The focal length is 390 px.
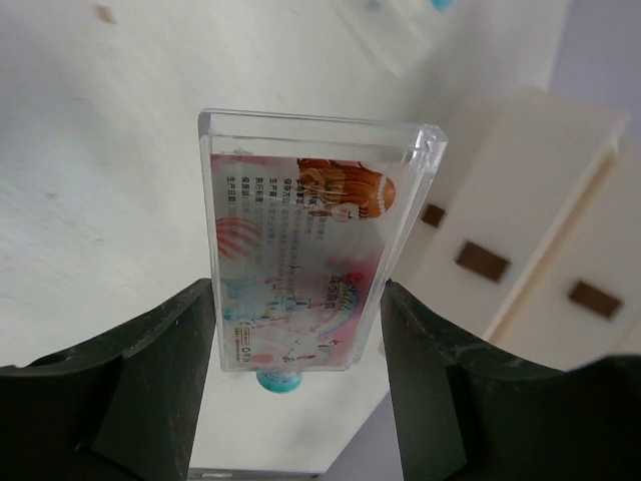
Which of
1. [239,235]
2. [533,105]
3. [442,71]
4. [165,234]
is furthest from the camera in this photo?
[442,71]

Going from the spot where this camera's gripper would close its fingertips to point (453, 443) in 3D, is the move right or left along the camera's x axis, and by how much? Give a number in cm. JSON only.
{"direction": "right", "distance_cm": 3.0}

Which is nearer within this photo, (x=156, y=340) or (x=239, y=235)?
(x=156, y=340)

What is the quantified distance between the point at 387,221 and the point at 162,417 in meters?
0.08

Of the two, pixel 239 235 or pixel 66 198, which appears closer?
pixel 239 235

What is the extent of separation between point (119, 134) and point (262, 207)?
0.381ft

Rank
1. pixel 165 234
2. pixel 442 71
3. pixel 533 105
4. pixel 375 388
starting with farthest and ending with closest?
pixel 375 388
pixel 442 71
pixel 533 105
pixel 165 234

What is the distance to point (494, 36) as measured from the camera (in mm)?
429

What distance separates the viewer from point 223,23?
0.648 feet

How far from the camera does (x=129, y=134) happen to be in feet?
0.62

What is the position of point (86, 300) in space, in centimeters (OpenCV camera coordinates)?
(-12.5, 3.1, 21.5)

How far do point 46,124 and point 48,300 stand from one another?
3.54 inches

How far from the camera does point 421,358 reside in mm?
90

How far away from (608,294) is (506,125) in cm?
17.3

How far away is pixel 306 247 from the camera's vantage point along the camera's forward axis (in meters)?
0.12

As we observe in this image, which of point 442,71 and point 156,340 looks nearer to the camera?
point 156,340

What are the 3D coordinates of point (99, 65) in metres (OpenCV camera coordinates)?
(-0.091, -0.076, 0.166)

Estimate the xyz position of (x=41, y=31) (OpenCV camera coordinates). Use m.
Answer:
(-0.102, -0.080, 0.147)

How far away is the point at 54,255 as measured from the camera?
19.0cm

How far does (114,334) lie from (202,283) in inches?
1.83

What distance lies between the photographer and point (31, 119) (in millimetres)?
157

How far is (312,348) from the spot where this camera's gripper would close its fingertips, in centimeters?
3.0

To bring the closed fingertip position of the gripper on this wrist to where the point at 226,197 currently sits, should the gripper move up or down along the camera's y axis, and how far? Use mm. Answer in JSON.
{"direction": "up", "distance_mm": 29}

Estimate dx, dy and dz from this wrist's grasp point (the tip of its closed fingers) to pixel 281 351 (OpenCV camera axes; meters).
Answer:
(-0.008, 0.027, 0.013)

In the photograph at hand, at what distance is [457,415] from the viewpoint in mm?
67

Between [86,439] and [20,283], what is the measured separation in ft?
0.51

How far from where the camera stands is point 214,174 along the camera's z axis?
0.10 metres
